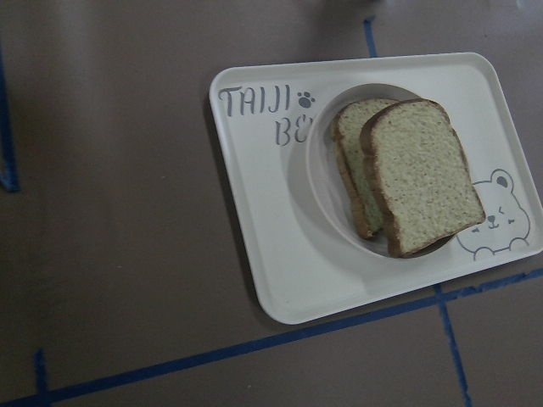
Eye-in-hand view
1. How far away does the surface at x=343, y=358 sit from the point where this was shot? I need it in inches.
15.0 in
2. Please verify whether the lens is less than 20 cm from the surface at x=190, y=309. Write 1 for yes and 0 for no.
0
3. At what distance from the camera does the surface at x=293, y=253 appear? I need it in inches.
14.6 in
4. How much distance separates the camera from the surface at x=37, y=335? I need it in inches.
12.2 in
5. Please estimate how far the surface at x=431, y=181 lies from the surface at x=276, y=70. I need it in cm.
18.8 cm
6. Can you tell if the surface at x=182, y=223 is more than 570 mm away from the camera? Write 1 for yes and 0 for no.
0
